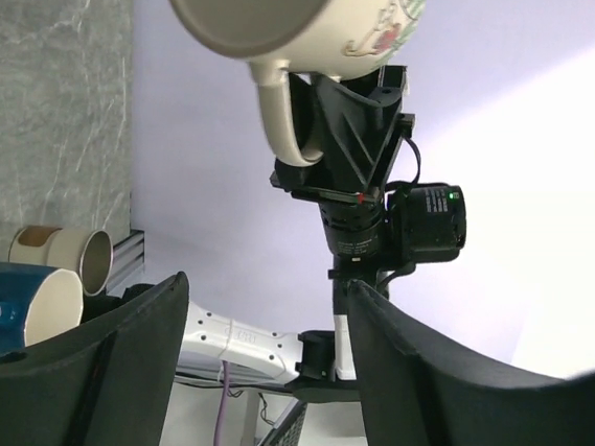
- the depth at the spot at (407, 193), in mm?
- Around 351 millimeters
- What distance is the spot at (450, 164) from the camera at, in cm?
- Around 81.8 centimeters
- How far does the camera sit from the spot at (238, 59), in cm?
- Around 17.8 centimeters
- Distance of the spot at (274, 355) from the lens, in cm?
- Around 57.2 centimeters
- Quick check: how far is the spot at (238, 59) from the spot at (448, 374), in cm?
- Around 15.5 centimeters
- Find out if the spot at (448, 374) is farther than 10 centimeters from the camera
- Nope
